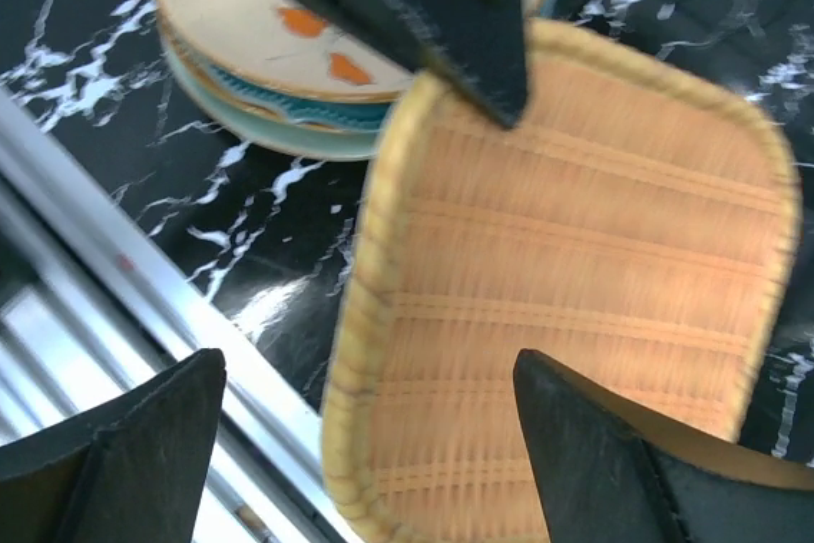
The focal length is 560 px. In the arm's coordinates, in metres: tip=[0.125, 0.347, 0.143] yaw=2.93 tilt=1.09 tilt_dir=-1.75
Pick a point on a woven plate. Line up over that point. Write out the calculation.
Woven plate: at (615, 235)
Spot straight below the gripper: (372, 369)
Gap right in the image ≈ 0.095 m
Gap up in the image ≈ 0.056 m
Image right, in the arm's axes = (cos(yaw), sin(yaw)) = (cos(2.93), sin(2.93)) = (-0.978, 0.210)
Image up, in the arm's axes = (-sin(yaw), cos(yaw)) = (-0.210, -0.978)
Move = gap right × image right + gap up × image up = 0.095 × (-0.978, 0.210) + 0.056 × (-0.210, -0.978) = (-0.105, -0.035) m
Target = tip + move = (0.125, 0.347) + (-0.105, -0.035) = (0.020, 0.312) m
Length of the move = √((-0.105)² + (-0.035)²) = 0.111 m
Lined up already (within 0.02 m)? 0.111 ≥ 0.02, so no
